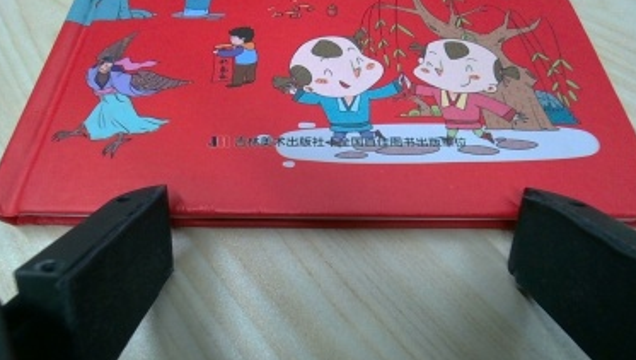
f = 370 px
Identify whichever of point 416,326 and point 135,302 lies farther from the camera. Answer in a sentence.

Point 416,326 sits farther back.

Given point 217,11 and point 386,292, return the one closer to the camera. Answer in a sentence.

The nearer one is point 386,292.

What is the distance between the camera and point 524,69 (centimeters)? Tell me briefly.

Close to 11 cm.

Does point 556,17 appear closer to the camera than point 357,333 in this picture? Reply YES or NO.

NO

